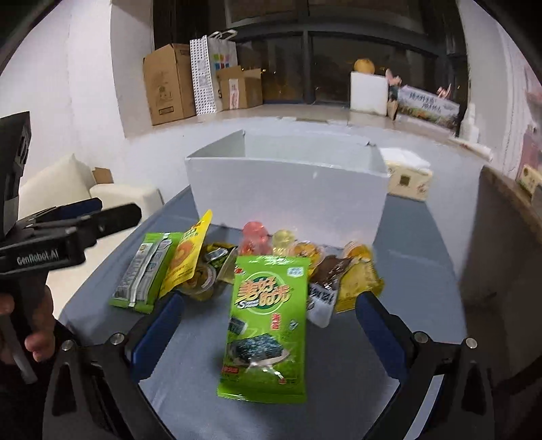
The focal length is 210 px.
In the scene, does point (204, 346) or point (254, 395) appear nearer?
point (254, 395)

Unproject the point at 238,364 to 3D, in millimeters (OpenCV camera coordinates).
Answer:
(-24, 114, 155)

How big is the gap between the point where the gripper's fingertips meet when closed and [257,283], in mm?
72

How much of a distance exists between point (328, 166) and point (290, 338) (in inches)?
7.11

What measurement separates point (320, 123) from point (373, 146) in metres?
0.208

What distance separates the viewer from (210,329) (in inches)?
8.00

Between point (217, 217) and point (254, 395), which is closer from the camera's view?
point (254, 395)

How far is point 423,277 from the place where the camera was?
0.744 feet

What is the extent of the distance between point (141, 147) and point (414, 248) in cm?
96.9

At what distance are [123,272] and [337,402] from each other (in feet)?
1.097

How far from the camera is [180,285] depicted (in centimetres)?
21.5

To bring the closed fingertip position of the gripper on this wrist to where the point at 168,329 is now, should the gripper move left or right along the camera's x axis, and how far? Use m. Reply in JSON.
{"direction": "left", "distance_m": 0.047}

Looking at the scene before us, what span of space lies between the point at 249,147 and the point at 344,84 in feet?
2.509

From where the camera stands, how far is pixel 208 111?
80.2cm

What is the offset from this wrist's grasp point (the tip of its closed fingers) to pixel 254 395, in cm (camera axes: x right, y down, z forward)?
(-1.2, 10.4, 1.2)

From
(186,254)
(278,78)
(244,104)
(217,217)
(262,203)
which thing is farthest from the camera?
(278,78)

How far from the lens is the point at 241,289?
197 millimetres

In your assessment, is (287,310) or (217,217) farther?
(217,217)

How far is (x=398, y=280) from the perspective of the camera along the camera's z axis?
0.757ft

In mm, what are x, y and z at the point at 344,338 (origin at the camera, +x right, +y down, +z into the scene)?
(79, 107, 184)

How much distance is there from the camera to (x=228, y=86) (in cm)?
75.3

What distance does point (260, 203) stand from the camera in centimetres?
28.4

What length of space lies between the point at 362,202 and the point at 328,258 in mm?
79

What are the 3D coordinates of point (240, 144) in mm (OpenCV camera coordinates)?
(-60, -200, 432)

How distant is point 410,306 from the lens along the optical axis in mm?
199

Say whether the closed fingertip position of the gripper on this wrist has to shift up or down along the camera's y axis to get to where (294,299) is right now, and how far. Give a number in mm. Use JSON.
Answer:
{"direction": "down", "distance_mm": 24}

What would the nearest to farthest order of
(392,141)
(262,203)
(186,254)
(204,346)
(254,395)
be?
(254,395) < (204,346) < (186,254) < (262,203) < (392,141)
